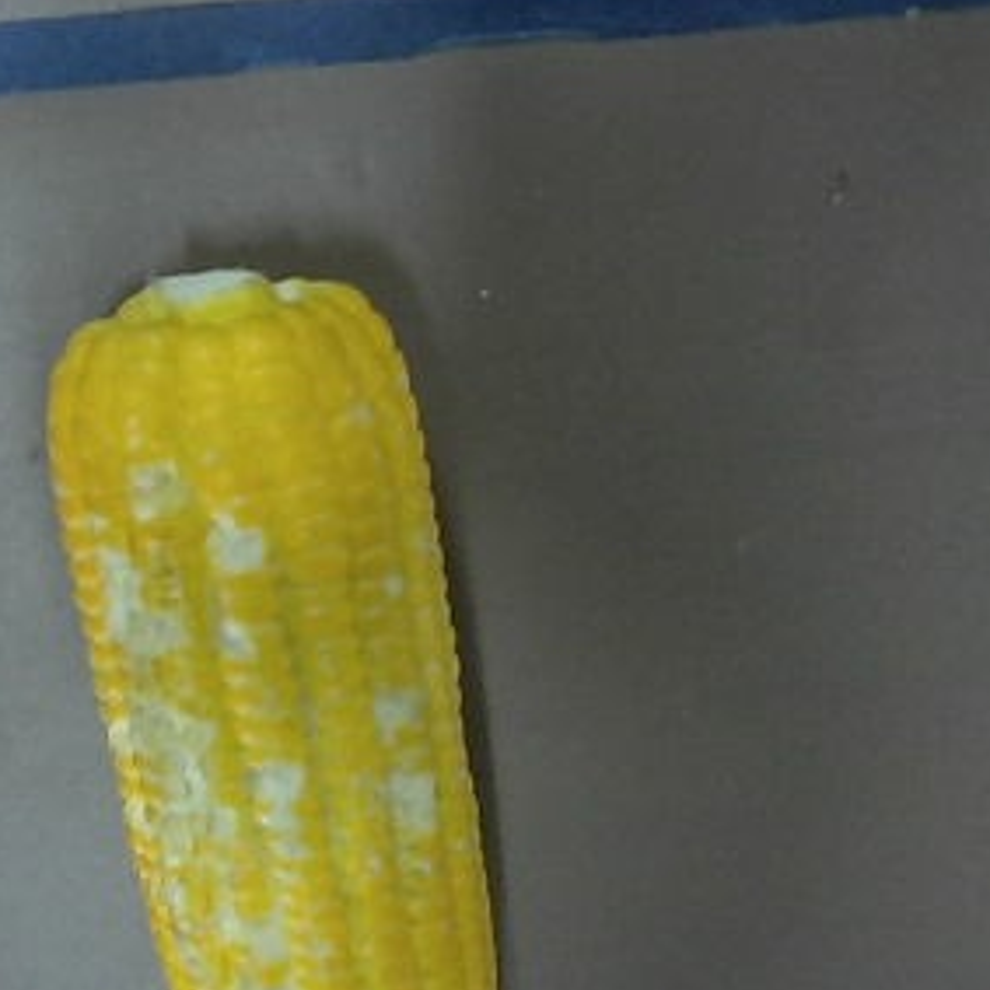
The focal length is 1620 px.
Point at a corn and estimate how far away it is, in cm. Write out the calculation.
Location: (243, 501)
Opposite edges: (128, 833), (465, 772)
Size in pixels = sqrt((465 - 128)^2 + (833 - 772)^2) = 342 px
Real size ≈ 4.4 cm
Distance from the camera = focal length * real size / size in pixels = 1620 * 4.4 / 342 = 20.8 cm
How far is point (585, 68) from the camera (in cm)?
22.2
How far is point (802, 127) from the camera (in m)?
0.23
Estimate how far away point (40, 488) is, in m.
0.23
